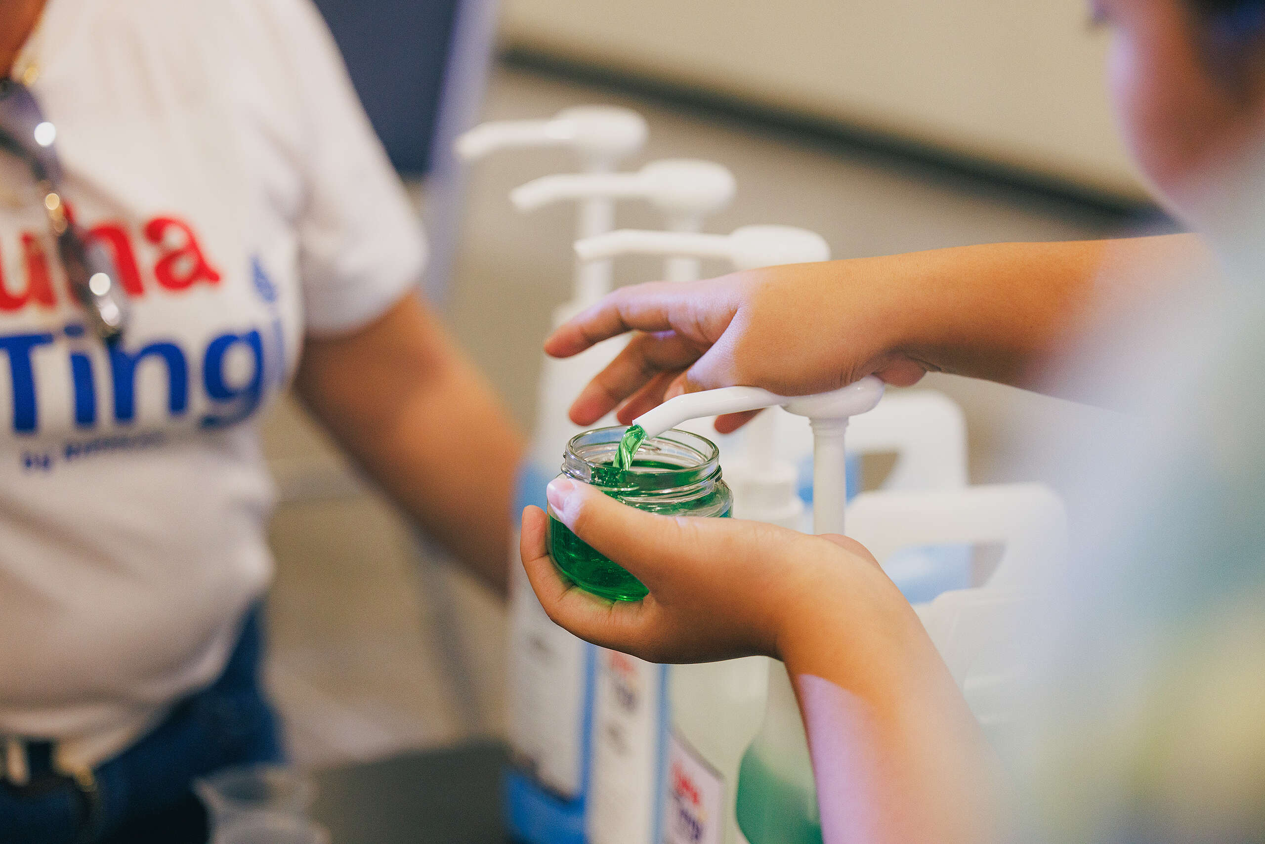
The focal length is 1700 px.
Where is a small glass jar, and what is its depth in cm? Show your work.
Pixel: (642, 488)
Edges: (558, 567), (703, 438)
Size in pixels = sqrt((703 - 558)^2 + (567 - 438)^2) = 194 px
True size: about 6.4 cm
Depth = focal length * true size / size in pixels = 1700 * 6.4 / 194 = 56.1 cm
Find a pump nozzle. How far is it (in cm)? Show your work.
Pixel: (715, 246)
Edges: (576, 243), (829, 246)
Size in pixels = sqrt((829 - 576)^2 + (246 - 243)^2) = 253 px
True size: about 9.6 cm
Depth = focal length * true size / size in pixels = 1700 * 9.6 / 253 = 64.5 cm
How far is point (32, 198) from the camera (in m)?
0.80
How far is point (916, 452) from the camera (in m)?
0.77
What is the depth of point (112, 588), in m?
0.84
